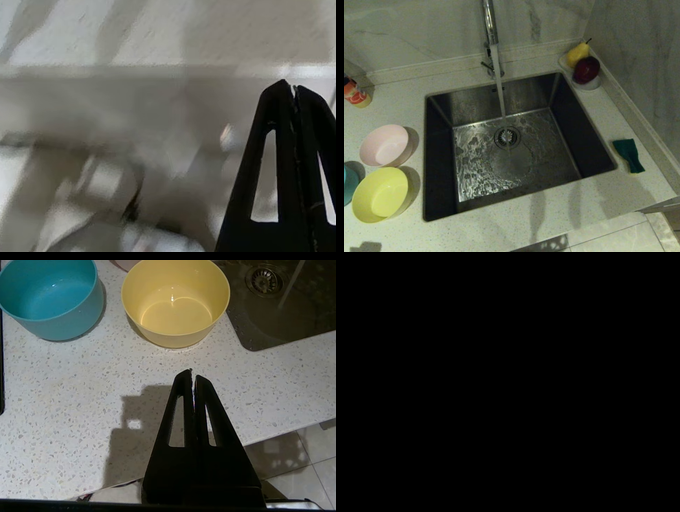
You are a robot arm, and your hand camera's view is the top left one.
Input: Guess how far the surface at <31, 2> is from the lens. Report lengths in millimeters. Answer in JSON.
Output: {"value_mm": 446}
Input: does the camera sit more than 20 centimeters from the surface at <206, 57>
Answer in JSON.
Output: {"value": true}
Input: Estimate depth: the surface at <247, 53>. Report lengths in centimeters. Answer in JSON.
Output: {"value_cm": 38.2}
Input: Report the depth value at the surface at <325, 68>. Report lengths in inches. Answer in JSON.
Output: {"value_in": 14.3}
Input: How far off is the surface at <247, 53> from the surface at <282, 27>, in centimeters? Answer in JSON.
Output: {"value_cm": 4.1}
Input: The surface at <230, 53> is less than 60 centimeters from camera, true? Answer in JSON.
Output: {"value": true}
